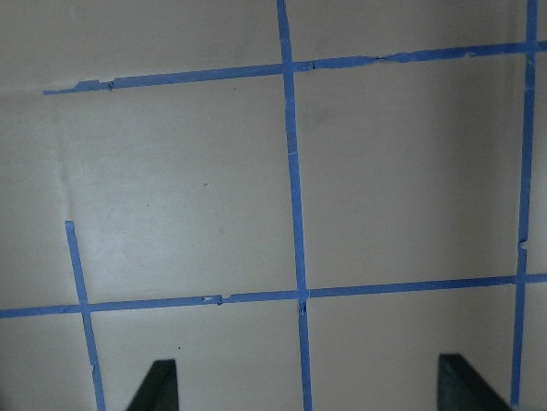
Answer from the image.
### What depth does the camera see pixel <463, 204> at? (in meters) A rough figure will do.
0.45 meters

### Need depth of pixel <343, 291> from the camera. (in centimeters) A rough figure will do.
47 centimeters

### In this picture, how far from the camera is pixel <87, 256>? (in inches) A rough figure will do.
19 inches

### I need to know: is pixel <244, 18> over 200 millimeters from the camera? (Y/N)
Y

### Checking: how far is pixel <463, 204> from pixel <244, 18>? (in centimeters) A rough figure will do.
29 centimeters

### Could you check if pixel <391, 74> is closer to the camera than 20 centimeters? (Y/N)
N

